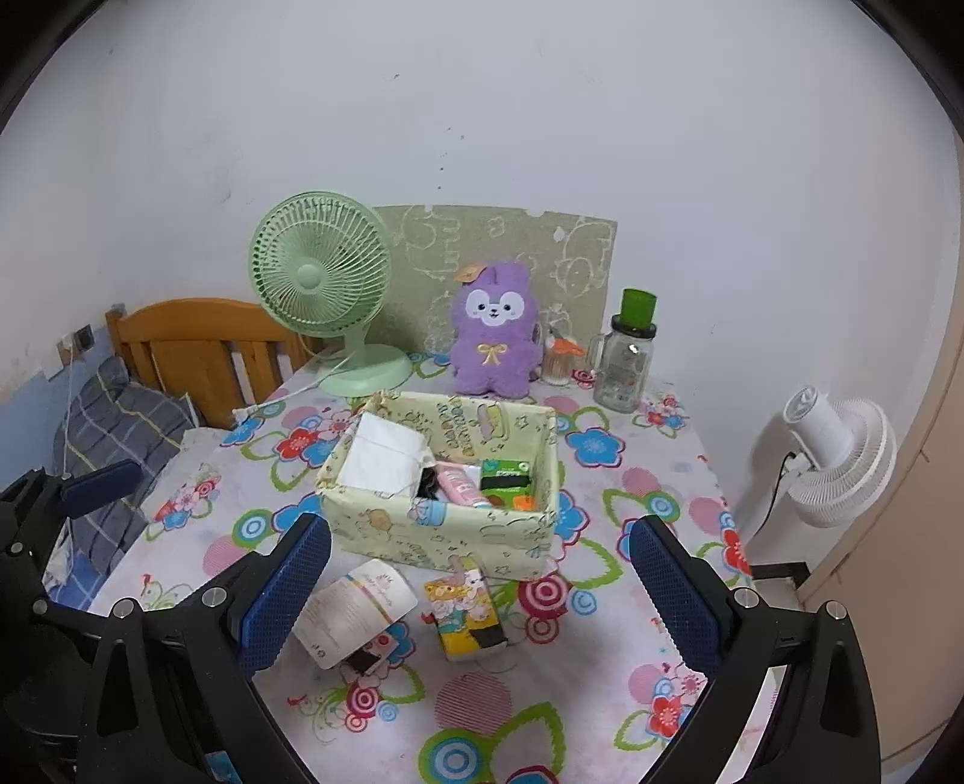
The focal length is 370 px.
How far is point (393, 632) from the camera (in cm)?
27.1
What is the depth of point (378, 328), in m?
0.718
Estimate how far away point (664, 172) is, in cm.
46.6
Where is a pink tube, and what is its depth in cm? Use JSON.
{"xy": [460, 482], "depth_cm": 35.8}
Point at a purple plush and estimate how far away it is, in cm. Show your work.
Pixel: (491, 337)
Edges: (455, 330), (535, 330)
Apparent size = 535 - 455 = 80 px
Actual size ≈ 12.7 cm
Depth = focal length · actual size / apparent size = 370 · 12.7 / 80 = 58.7 cm
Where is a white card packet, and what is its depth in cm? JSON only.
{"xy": [356, 609], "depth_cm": 26.5}
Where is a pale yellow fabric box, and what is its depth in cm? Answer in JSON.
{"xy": [440, 537], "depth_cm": 28.5}
